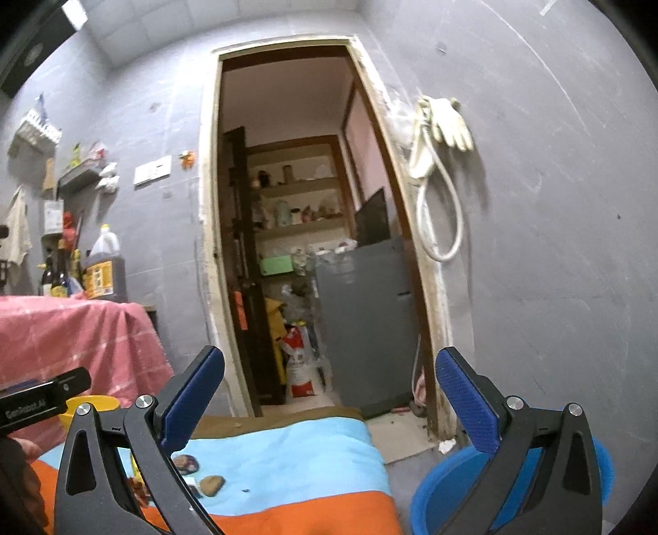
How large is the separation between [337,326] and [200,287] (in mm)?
632

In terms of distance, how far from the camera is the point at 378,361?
114.0 cm

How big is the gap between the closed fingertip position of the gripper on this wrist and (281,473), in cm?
18.6

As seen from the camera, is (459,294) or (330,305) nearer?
(459,294)

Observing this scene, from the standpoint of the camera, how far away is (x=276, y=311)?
166.2cm

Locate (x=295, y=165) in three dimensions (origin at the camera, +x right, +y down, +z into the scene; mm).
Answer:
(-285, -995, 2146)

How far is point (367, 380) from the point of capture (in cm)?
113.4

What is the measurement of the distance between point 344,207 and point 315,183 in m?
0.34

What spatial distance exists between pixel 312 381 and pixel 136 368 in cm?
127.3

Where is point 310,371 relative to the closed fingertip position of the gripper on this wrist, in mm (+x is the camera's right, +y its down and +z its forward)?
(-106, 612, 1485)

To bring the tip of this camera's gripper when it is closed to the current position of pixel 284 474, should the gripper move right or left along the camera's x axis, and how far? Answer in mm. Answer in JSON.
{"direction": "left", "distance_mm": 43}

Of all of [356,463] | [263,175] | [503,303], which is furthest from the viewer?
[263,175]

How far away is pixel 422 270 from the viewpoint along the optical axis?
2.744 ft

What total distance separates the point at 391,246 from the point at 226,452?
1.11 metres

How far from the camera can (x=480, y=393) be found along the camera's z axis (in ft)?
0.23

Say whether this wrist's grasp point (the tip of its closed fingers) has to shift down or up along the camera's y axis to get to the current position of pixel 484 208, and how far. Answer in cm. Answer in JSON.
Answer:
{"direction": "up", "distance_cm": 23.0}

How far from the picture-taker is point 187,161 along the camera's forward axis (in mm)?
748

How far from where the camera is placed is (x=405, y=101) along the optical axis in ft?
2.77

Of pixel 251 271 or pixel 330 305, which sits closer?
pixel 330 305

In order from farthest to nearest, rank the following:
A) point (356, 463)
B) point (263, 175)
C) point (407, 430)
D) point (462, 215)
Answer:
point (263, 175)
point (407, 430)
point (462, 215)
point (356, 463)

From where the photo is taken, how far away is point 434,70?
0.61 m

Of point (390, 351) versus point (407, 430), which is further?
point (390, 351)

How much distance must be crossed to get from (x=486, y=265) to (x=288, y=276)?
1.45m

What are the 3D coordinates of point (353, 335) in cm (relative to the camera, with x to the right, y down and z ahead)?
(12.3, 28.1, 113.7)

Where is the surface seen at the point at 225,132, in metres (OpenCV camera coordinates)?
(-0.801, -1.127, 1.669)

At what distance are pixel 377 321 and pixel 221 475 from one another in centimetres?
101.6

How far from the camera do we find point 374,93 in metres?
0.87
